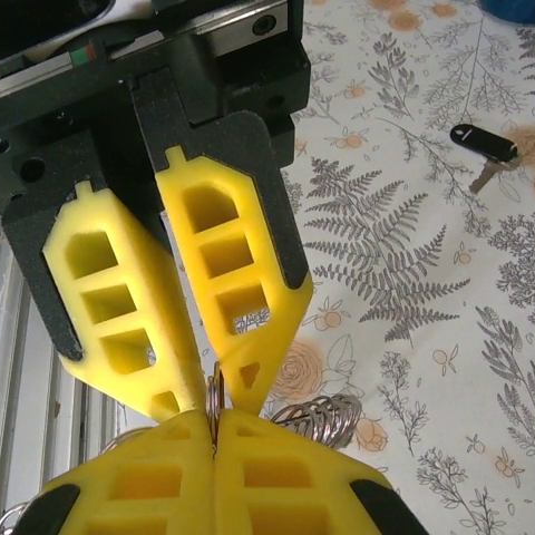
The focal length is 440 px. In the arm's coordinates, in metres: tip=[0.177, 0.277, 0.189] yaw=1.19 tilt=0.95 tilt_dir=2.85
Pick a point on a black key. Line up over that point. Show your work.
Black key: at (479, 140)
Going straight down, the gripper lands at: (247, 479)
Gap right in the picture ≈ 0.191 m
Gap up in the picture ≈ 0.228 m
Picture right, in the arm's axes = (cos(yaw), sin(yaw)) = (cos(1.19), sin(1.19)) = (0.372, 0.928)
Picture up, in the arm's axes = (-sin(yaw), cos(yaw)) = (-0.928, 0.372)
Move = gap right × picture right + gap up × picture up = 0.191 × (0.372, 0.928) + 0.228 × (-0.928, 0.372) = (-0.141, 0.262) m
Goal = tip + move = (0.177, 0.277) + (-0.141, 0.262) = (0.036, 0.539) m
Distance to move = √((-0.141)² + 0.262²) = 0.298 m
Lined up before the move (within 0.02 m)? 0.298 ≥ 0.02, so no
